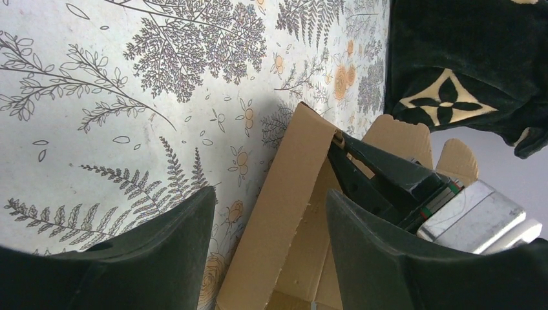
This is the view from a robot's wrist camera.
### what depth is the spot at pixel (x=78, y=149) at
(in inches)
5.0 inches.

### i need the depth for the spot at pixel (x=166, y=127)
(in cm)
16.4 centimetres.

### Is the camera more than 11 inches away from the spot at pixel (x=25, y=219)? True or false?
False.

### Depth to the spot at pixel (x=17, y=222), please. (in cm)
11.3 centimetres.

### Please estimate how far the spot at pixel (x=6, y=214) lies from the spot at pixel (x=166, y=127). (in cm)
8.0 centimetres.

